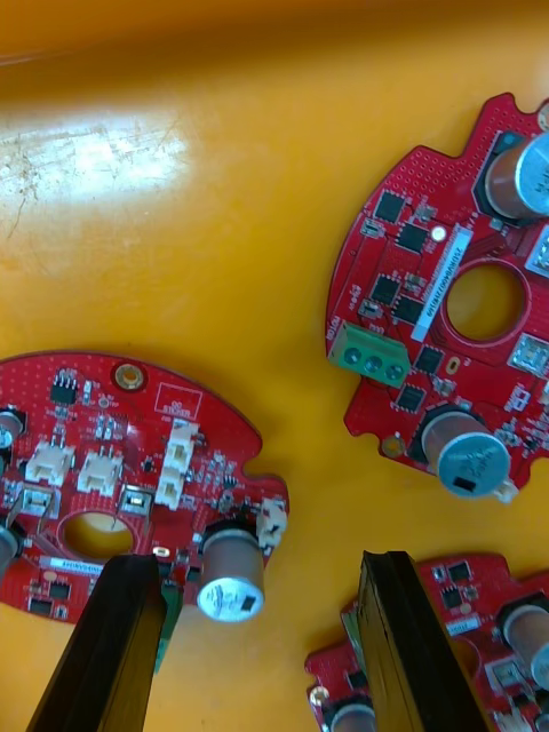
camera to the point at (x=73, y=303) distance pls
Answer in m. 0.107 meters
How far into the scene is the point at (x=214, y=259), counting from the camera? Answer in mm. 106 millimeters
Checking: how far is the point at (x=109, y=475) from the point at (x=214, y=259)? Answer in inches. 2.2 inches
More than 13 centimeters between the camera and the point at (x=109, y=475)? no
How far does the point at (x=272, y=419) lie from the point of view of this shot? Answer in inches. 4.7 inches
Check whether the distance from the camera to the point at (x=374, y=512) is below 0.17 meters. yes
